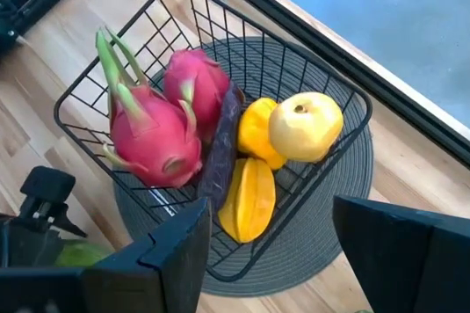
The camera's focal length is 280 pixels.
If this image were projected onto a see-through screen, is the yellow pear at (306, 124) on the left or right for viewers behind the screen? Left.
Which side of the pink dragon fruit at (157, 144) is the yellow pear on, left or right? Right.
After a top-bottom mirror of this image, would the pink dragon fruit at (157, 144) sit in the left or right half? Left.
